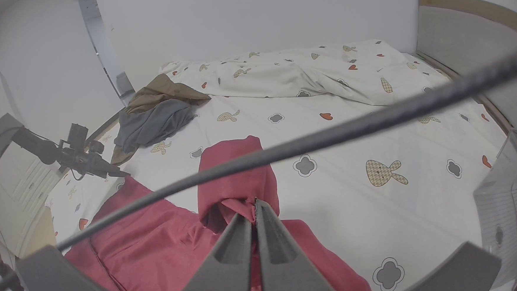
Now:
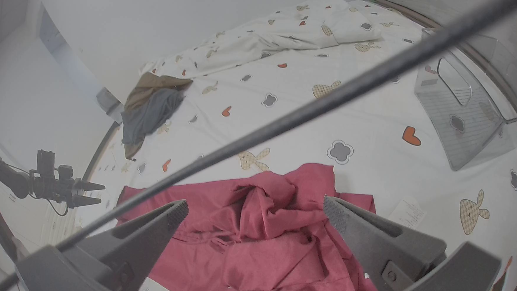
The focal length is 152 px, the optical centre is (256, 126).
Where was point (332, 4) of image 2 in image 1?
[385, 53]
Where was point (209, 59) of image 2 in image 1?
[236, 79]
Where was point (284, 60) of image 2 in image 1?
[328, 109]
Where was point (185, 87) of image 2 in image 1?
[200, 104]
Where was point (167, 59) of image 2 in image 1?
[192, 64]
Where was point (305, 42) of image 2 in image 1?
[358, 93]
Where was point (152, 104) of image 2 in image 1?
[156, 114]
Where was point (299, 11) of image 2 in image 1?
[345, 52]
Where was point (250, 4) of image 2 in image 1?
[294, 31]
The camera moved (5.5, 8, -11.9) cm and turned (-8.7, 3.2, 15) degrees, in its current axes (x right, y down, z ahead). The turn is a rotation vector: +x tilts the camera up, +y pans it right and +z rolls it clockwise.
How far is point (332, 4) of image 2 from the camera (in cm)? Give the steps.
In image 1: (385, 53)
Lens distortion: too large to triangulate
Depth by eye ≈ 60.7 cm
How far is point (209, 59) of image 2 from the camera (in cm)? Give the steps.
In image 1: (236, 79)
Lens distortion: too large to triangulate
Depth by eye ≈ 74.3 cm
